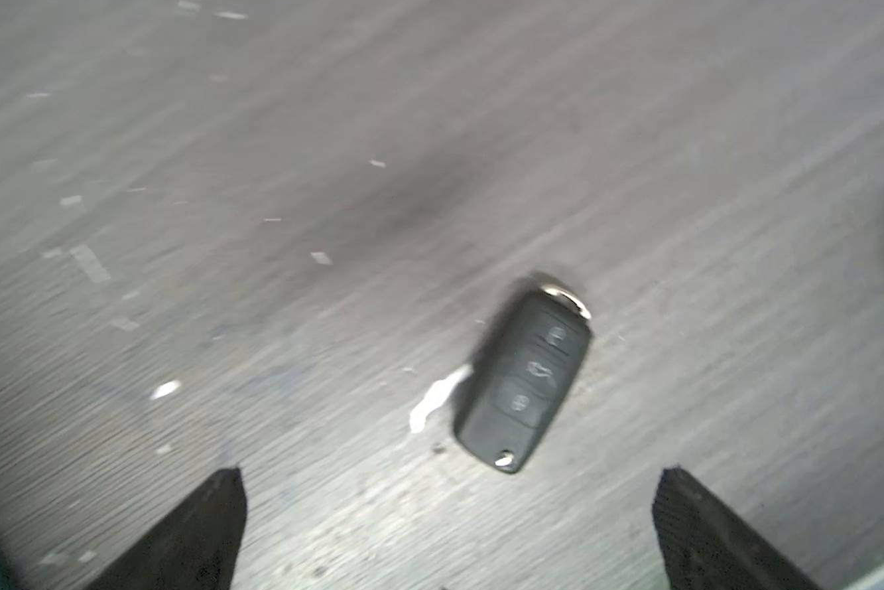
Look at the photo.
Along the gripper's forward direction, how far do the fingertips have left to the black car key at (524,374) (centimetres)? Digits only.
6.4
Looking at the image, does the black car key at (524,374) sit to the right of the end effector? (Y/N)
Y.
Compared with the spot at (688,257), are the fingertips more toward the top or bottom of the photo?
Bottom.
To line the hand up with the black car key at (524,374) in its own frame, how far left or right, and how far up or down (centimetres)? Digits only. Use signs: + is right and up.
[2.1, -3.0]
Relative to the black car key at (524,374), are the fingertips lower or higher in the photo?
Lower.
